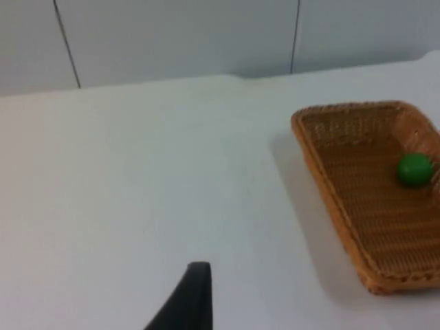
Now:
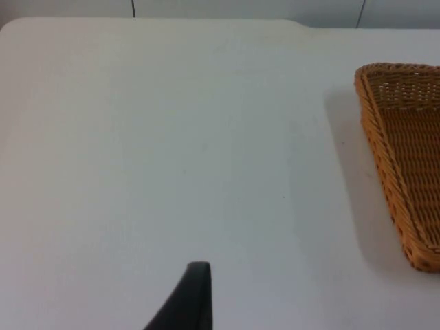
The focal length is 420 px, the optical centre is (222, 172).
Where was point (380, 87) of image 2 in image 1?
[316, 128]
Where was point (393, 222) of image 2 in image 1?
[346, 253]
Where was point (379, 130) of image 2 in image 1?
[319, 169]
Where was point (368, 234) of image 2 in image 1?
[325, 267]
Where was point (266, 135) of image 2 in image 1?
[218, 185]
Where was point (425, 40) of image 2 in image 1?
[353, 78]
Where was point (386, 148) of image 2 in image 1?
[328, 184]
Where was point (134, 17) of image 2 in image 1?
[80, 88]
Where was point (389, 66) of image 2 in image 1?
[321, 108]
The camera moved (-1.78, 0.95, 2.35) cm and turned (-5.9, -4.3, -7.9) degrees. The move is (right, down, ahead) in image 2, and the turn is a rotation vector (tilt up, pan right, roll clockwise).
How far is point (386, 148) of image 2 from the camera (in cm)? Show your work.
Same point in image 1: (328, 184)
Lens distortion: small
Corrected for the turn = (328, 184) rotated by (5.9, 4.3, 7.9) degrees = (363, 158)
Shift in x = 363 − 386 = -23 px
Pixels from centre = 363 − 222 = 141 px
Depth = (focal length × move right − pixels from centre × move ahead) ÷ shift = (420 × (-1.78) − 141 × 2.35) ÷ (-23) = (-747.6 − 331.35) ÷ (-23) = -1078.95 ÷ (-23) = 46.9 cm
